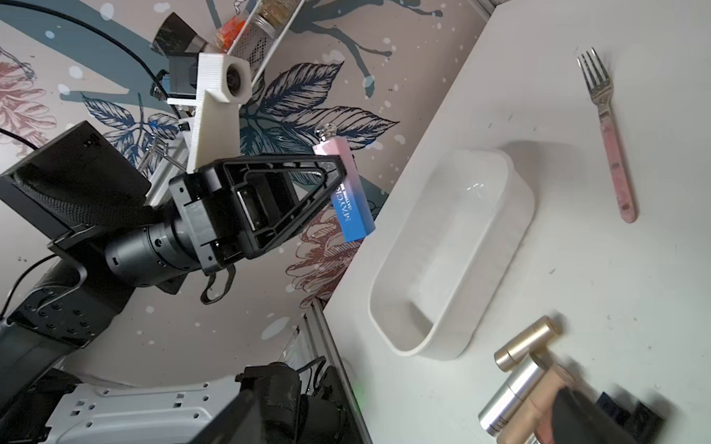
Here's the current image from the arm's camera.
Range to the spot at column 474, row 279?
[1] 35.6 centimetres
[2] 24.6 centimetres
1

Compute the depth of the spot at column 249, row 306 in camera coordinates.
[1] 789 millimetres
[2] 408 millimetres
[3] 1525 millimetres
1

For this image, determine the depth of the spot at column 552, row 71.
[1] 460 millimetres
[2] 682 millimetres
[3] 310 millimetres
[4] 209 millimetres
1

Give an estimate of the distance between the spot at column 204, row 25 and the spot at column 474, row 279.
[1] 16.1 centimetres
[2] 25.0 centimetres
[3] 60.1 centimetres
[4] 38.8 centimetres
3

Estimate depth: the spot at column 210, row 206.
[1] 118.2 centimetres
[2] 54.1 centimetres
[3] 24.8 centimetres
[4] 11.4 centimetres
3

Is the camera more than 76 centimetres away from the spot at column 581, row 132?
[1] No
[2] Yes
1

